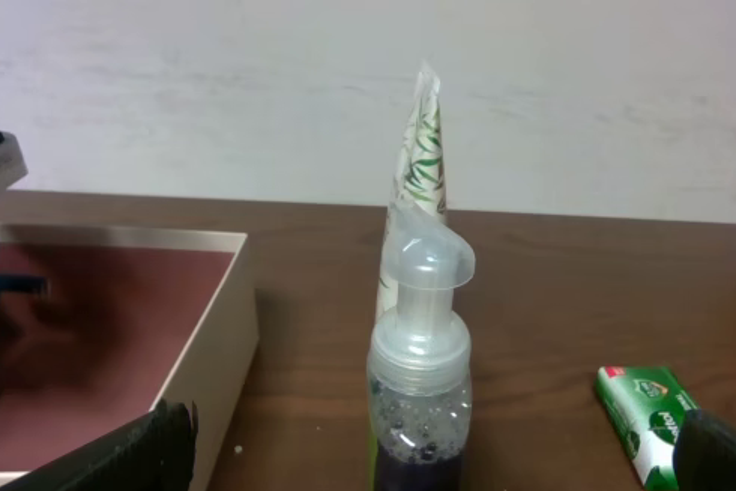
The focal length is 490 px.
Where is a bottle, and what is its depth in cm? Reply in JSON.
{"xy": [418, 359], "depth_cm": 18.4}
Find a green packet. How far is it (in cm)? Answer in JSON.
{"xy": [645, 398], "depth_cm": 31.8}
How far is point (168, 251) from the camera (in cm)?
32.6
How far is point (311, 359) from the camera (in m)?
0.36
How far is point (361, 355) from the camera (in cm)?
37.5
